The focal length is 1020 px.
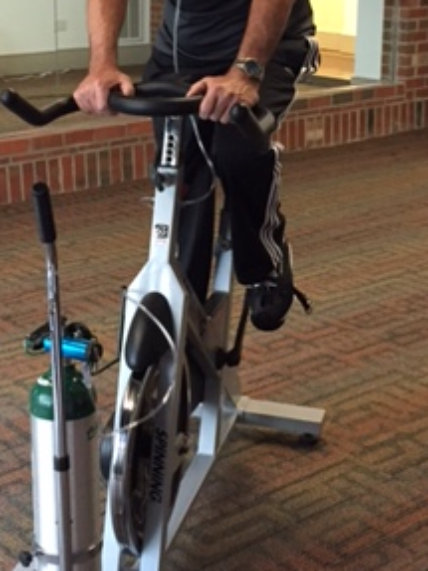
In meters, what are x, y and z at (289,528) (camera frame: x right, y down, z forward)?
(0.17, 0.56, 2.43)

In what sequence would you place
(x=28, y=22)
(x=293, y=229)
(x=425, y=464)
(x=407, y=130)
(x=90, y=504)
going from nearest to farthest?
(x=90, y=504) → (x=425, y=464) → (x=293, y=229) → (x=28, y=22) → (x=407, y=130)

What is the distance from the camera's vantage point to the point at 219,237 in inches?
99.7

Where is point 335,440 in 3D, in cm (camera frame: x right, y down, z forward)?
(33, 42, 284)

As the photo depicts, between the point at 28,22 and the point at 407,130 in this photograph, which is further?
the point at 407,130

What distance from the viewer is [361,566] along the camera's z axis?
7.52ft

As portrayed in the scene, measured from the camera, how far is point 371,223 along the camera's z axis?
4864 millimetres

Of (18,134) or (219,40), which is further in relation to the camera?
(18,134)

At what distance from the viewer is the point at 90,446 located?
1.61 m

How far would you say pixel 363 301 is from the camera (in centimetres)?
387

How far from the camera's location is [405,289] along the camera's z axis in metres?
4.01

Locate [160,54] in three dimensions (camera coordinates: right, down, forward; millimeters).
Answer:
(-127, -547, 2380)

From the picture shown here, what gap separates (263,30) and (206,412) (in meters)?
0.98

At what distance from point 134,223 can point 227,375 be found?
2.17 meters

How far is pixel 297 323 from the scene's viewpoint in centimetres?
366

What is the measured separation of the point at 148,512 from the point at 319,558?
45cm

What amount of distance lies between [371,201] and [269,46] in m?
3.30

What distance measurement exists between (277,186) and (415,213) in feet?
9.25

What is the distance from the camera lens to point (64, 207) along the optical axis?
5073 millimetres

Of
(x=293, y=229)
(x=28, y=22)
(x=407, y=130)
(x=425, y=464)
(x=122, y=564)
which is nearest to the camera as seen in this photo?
(x=122, y=564)

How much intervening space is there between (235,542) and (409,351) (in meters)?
1.27

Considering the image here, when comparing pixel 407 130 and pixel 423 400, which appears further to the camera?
pixel 407 130

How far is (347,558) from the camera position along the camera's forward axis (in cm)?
232
